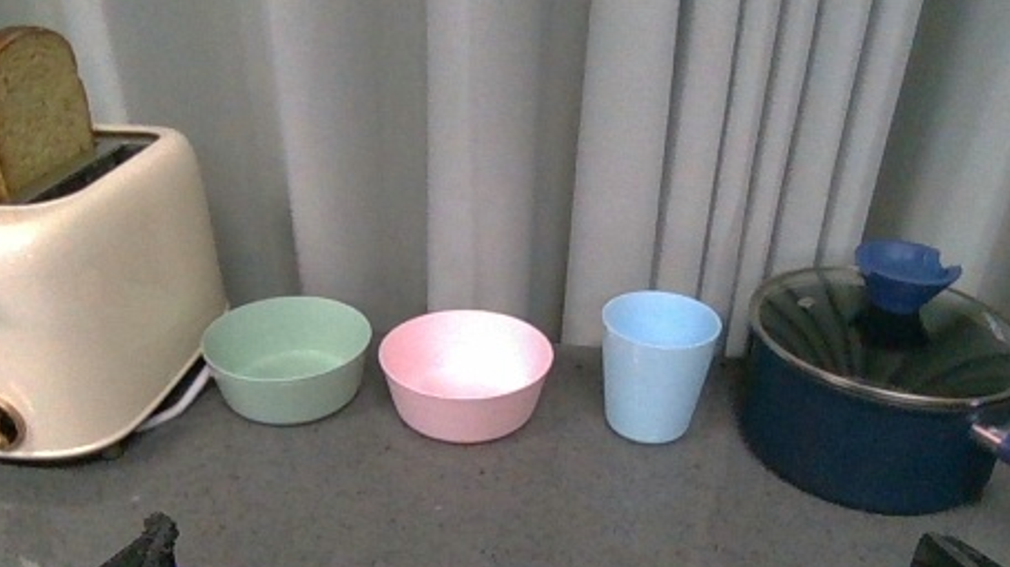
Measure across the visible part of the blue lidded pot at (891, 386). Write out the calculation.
Real size ≈ 14.1 cm
Edges: (954, 266), (954, 506)
Size in the image = 506 − 266 = 240 px
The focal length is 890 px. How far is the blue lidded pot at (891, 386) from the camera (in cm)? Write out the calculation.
Distance = focal length × real size / size in the image = 890 × 14.1 / 240 = 52.3 cm
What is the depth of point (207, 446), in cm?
57.3
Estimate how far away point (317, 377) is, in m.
0.569
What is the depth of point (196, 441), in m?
0.577
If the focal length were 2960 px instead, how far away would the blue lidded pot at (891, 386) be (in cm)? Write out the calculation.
Distance = focal length × real size / size in the image = 2960 × 14.1 / 240 = 173.9 cm
